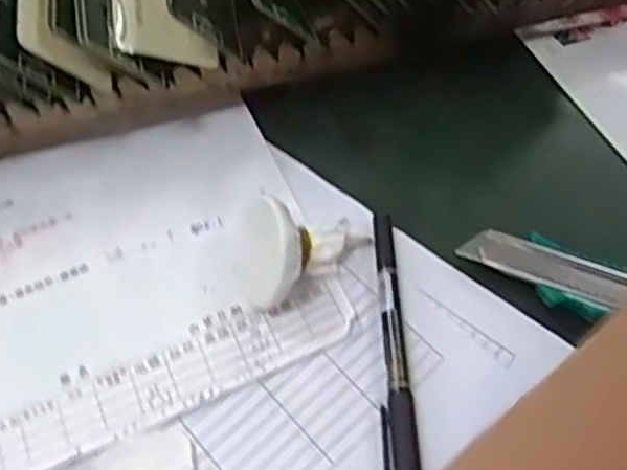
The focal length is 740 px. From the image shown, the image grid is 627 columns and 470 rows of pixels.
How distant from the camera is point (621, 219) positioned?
383mm

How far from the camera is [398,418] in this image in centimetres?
32.8

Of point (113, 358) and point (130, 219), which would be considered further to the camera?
point (130, 219)

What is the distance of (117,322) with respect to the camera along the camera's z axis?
360 mm

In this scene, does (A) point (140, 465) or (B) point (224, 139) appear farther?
(B) point (224, 139)

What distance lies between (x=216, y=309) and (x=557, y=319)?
164mm

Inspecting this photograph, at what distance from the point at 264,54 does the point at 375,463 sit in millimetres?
212

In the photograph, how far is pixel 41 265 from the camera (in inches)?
14.87

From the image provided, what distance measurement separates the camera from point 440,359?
347 millimetres

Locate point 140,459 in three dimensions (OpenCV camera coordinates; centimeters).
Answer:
(-7.4, 9.6, 33.0)

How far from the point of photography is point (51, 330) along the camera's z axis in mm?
361

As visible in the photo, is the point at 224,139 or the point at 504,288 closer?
the point at 504,288

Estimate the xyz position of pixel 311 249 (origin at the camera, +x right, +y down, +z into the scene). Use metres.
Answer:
(-0.001, 0.006, 0.359)

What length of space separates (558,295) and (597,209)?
0.065 metres

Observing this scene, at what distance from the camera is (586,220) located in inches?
15.07

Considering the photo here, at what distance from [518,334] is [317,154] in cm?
14.3

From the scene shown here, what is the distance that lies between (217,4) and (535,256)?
210 mm

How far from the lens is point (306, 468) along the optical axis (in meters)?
0.327

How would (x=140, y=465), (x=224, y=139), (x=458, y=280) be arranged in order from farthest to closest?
(x=224, y=139), (x=458, y=280), (x=140, y=465)

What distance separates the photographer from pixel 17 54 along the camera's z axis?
34.1 centimetres

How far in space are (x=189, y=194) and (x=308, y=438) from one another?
0.143 metres

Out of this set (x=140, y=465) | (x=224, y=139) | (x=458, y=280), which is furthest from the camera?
(x=224, y=139)

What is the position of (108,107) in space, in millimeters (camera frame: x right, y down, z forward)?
(-107, -68, 390)
